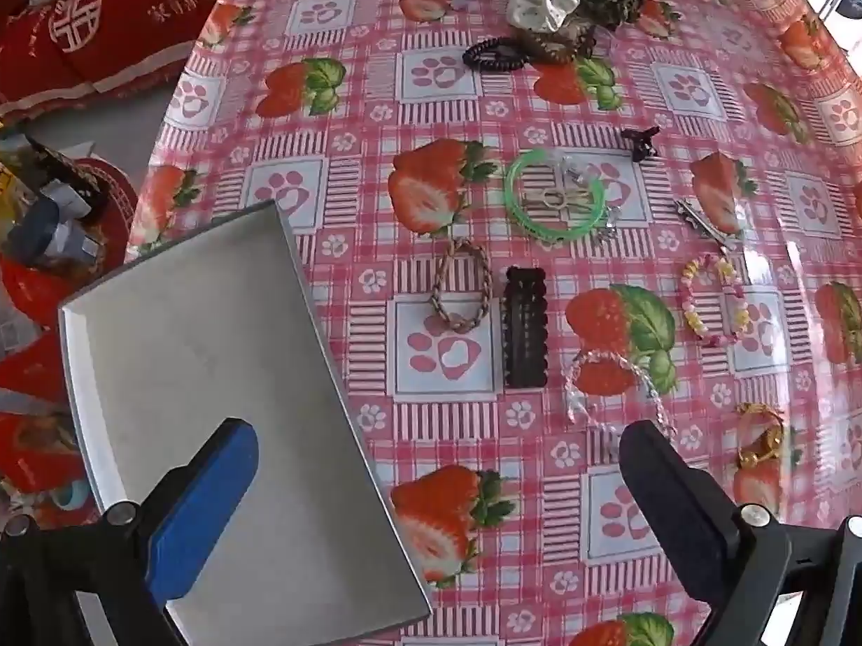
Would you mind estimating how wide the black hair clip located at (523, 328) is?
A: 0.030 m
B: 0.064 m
A
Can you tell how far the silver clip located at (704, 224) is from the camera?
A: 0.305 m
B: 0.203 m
A
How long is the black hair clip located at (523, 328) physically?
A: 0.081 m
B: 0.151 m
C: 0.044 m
A
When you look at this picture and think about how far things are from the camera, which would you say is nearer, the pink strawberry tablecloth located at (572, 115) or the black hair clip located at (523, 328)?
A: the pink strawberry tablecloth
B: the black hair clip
B
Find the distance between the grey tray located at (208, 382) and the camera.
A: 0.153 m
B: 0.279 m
B
